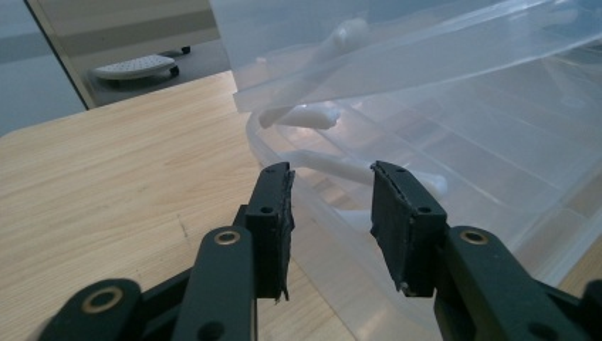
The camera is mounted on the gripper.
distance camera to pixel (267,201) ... 8.2 cm.
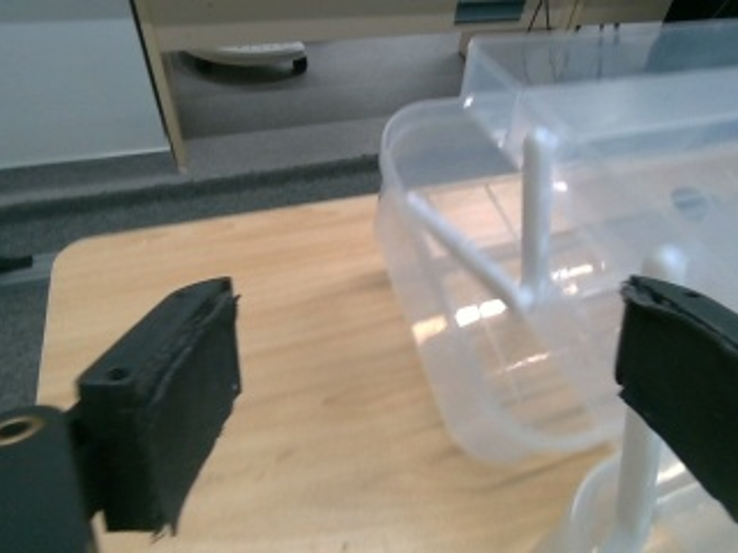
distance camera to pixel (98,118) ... 121.6 cm.
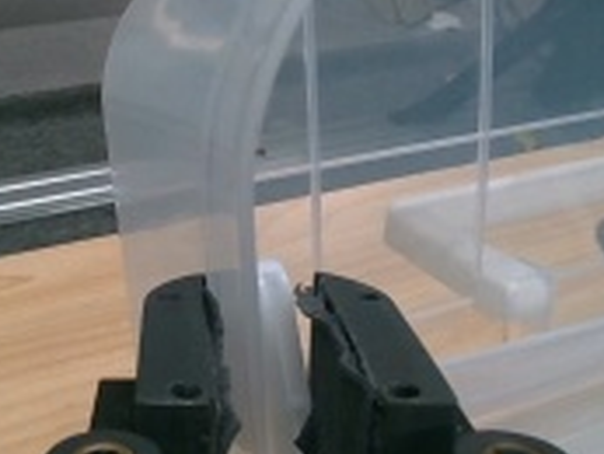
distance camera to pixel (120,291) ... 35.6 cm.
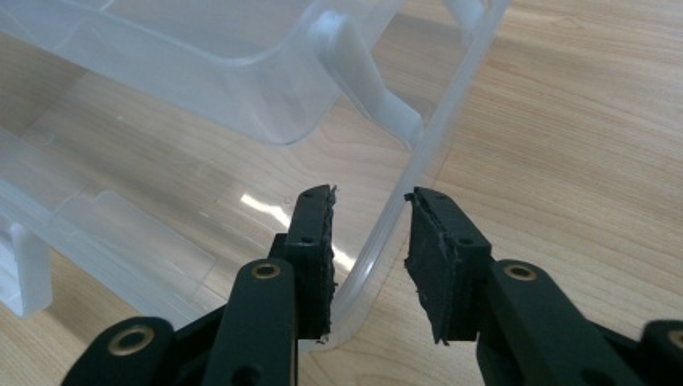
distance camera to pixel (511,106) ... 23.0 cm.
